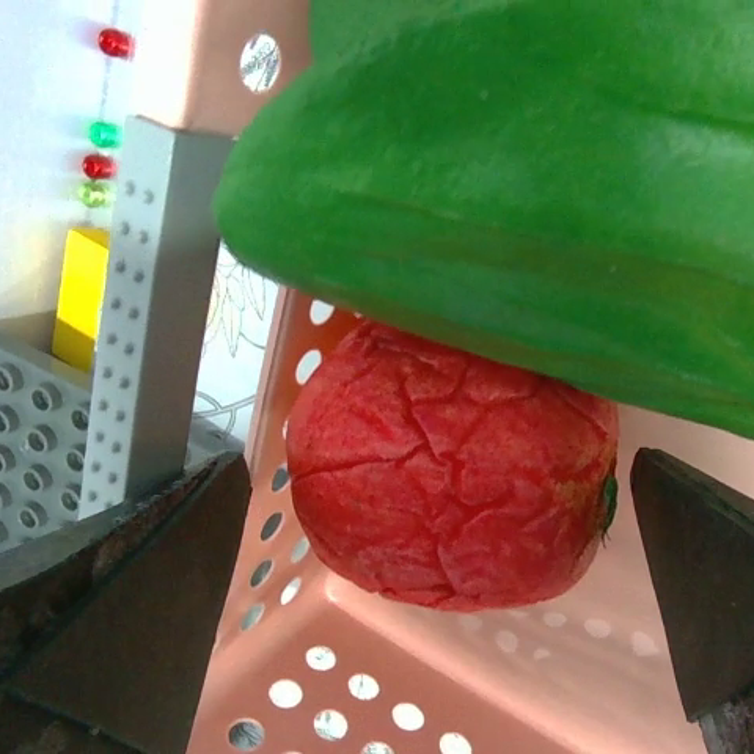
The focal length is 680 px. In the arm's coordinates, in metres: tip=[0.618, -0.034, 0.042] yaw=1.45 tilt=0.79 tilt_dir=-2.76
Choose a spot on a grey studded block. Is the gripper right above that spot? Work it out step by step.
Grey studded block: pixel (24, 426)
Where the gripper would land: (439, 468)
Offset right in the image ≈ -0.160 m
Offset up in the image ≈ -0.010 m (as if seen from straight overhead; perspective puts the point's pixel above the landing spot)
Image right, in the arm's axes = (cos(yaw), sin(yaw)) = (cos(1.45), sin(1.45)) = (0.121, 0.993)
Image up, in the arm's axes = (-sin(yaw), cos(yaw)) = (-0.993, 0.121)
Move = offset right × image right + offset up × image up = -0.160 × (0.121, 0.993) + (-0.010) × (-0.993, 0.121) = (-0.009, -0.160) m
Target = tip + move = (0.618, -0.034) + (-0.009, -0.160) = (0.609, -0.194) m
Distance to move = √((-0.009)² + (-0.160)²) = 0.160 m
Lined up (within 0.02 m)? 0.160 ≥ 0.02, so no
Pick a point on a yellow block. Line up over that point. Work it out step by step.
Yellow block: pixel (82, 289)
Where the gripper would land: (439, 468)
Offset right in the image ≈ -0.153 m
Offset up in the image ≈ 0.034 m
Image right, in the arm's axes = (cos(yaw), sin(yaw)) = (cos(1.45), sin(1.45)) = (0.121, 0.993)
Image up, in the arm's axes = (-sin(yaw), cos(yaw)) = (-0.993, 0.121)
Move = offset right × image right + offset up × image up = -0.153 × (0.121, 0.993) + 0.034 × (-0.993, 0.121) = (-0.052, -0.148) m
Target = tip + move = (0.618, -0.034) + (-0.052, -0.148) = (0.566, -0.182) m
Distance to move = √((-0.052)² + (-0.148)²) = 0.157 m
Already lined up (within 0.02 m)? 0.157 ≥ 0.02, so no
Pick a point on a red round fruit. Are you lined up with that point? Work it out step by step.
Red round fruit: pixel (446, 520)
Where the gripper would land: (439, 468)
Offset right in the image ≈ 0.018 m
Offset up in the image ≈ 0.003 m
Image right, in the arm's axes = (cos(yaw), sin(yaw)) = (cos(1.45), sin(1.45)) = (0.121, 0.993)
Image up, in the arm's axes = (-sin(yaw), cos(yaw)) = (-0.993, 0.121)
Move = offset right × image right + offset up × image up = 0.018 × (0.121, 0.993) + 0.003 × (-0.993, 0.121) = (-0.001, 0.018) m
Target = tip + move = (0.618, -0.034) + (-0.001, 0.018) = (0.617, -0.016) m
Distance to move = √((-0.001)² + 0.018²) = 0.018 m
Lined up (within 0.02 m)? 0.018 < 0.02, so yes
